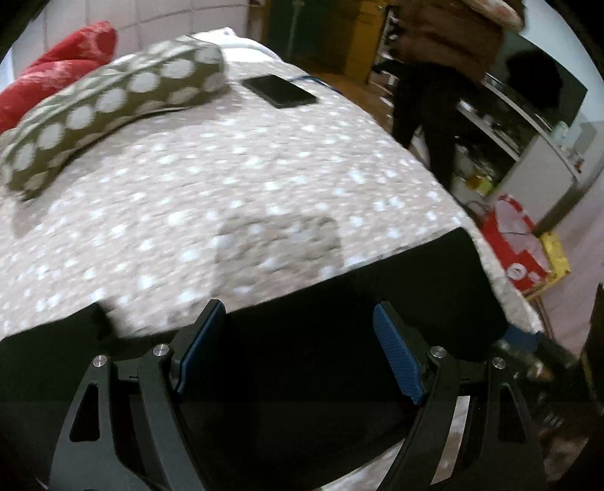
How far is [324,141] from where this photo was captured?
0.25 m

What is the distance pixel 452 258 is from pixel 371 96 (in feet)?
7.62

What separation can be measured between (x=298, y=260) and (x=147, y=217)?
137mm

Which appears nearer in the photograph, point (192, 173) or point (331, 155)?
point (192, 173)

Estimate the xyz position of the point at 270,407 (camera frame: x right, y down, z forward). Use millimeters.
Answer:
(-15, 83, 99)

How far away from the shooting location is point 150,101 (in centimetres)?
22.5

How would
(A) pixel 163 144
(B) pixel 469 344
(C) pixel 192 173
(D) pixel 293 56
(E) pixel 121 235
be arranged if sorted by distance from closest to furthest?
1. (B) pixel 469 344
2. (E) pixel 121 235
3. (C) pixel 192 173
4. (A) pixel 163 144
5. (D) pixel 293 56

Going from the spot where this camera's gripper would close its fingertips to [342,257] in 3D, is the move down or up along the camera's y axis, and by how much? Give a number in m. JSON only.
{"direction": "up", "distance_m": 0.027}

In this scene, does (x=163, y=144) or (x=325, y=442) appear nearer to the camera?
(x=325, y=442)

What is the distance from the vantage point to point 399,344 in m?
0.08

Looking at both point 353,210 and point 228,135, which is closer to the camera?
point 353,210

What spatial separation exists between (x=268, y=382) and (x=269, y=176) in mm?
172

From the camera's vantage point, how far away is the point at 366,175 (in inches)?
8.90

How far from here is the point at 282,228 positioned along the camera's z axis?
0.18 m

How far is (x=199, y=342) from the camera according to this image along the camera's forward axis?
0.260ft

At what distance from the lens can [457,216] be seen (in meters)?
0.23

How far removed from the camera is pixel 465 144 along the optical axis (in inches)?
42.21

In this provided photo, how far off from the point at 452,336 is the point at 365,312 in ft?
0.24

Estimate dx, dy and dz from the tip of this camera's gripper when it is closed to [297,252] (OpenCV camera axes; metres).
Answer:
(-0.001, -0.031, 0.041)

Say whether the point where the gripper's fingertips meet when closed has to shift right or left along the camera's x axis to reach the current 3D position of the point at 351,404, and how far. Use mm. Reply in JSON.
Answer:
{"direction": "right", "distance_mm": 28}

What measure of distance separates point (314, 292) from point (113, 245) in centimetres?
17.0

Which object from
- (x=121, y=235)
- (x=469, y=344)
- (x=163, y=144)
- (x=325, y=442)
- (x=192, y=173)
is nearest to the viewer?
(x=325, y=442)

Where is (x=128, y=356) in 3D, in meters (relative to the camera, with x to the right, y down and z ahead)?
(-0.101, 0.065, 0.099)

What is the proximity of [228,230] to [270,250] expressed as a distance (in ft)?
0.12

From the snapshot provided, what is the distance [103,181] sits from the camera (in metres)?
0.19

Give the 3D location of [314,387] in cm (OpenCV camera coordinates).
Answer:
(0.8, 7.4, 10.7)

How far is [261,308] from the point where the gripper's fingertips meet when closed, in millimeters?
21
